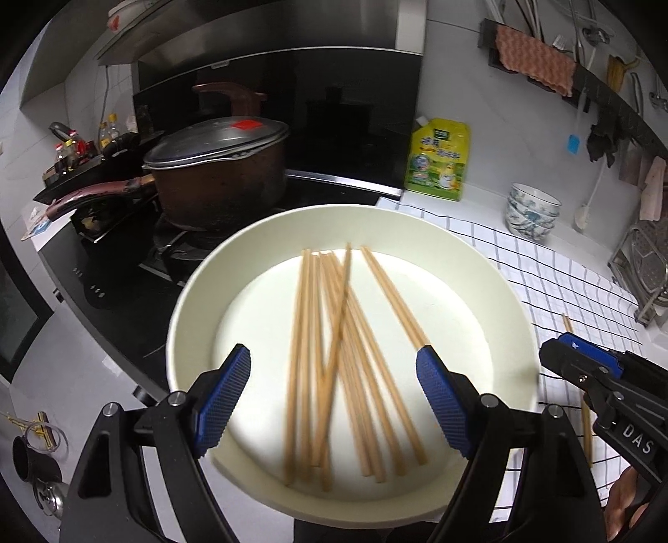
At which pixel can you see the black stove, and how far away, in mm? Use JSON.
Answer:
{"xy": [117, 267], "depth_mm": 313}

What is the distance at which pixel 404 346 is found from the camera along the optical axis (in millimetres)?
221

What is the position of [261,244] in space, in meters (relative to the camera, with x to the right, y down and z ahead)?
(-0.075, -0.037, 0.258)

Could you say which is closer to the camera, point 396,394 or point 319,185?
point 396,394

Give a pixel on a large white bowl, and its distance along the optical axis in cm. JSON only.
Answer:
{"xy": [196, 309], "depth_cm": 18.6}

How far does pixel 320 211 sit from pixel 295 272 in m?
0.07

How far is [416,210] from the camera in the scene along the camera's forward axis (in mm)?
424

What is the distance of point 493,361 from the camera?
202 millimetres

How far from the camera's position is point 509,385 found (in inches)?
6.45

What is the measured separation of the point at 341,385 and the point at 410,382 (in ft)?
0.19

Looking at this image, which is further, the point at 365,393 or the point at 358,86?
the point at 358,86

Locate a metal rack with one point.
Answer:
(643, 267)

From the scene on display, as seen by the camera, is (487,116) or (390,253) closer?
(390,253)

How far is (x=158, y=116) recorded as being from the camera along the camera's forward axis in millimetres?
678

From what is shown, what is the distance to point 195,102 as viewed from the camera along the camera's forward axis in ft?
1.57

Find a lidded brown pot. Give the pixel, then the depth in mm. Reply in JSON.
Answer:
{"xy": [217, 175], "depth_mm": 229}

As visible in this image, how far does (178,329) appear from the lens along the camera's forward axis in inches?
6.14

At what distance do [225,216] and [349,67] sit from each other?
1.203ft

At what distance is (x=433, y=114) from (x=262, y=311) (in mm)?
509

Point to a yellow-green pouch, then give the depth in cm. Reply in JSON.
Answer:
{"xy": [438, 160], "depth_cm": 46.8}

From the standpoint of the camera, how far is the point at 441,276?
0.913 feet

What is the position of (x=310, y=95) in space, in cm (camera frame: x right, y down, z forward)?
(-4.6, -37.0, 41.4)
